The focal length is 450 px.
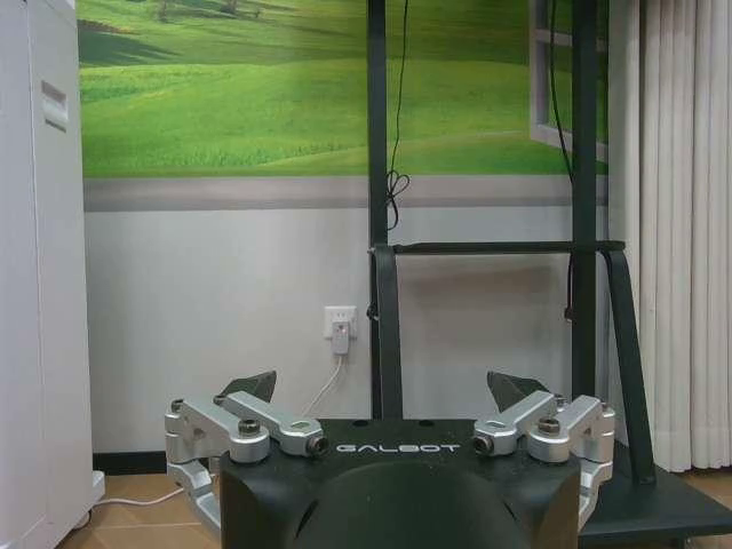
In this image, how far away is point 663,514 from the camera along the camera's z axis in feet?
2.657

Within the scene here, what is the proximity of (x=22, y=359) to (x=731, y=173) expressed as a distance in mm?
1536

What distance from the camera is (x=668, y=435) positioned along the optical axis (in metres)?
1.081

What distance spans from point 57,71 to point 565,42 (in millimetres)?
1184

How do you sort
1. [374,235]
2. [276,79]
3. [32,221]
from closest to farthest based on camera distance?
[32,221] → [374,235] → [276,79]

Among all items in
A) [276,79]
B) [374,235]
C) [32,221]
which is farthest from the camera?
[276,79]

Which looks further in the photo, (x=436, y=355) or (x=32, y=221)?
(x=436, y=355)

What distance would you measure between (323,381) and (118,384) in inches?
21.01

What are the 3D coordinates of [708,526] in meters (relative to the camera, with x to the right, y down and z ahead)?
(0.617, 0.441, 0.788)

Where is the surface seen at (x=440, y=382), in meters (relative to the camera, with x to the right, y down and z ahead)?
(0.218, 0.283, 1.208)

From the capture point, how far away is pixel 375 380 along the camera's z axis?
41.81 inches

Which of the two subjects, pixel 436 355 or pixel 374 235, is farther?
pixel 436 355

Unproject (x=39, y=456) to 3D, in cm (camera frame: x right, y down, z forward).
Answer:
(-53.6, 29.9, 74.2)

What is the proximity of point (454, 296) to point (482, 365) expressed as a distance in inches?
7.97

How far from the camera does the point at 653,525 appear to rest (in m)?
0.783

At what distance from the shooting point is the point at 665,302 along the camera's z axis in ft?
3.537

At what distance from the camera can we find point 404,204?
118.2 centimetres

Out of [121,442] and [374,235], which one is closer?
[374,235]

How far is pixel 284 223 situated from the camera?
3.821 feet

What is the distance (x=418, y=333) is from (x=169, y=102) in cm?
87.6

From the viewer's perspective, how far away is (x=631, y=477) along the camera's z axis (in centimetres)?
93.2

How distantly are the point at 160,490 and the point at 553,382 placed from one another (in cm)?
105.4

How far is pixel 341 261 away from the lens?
1.178m
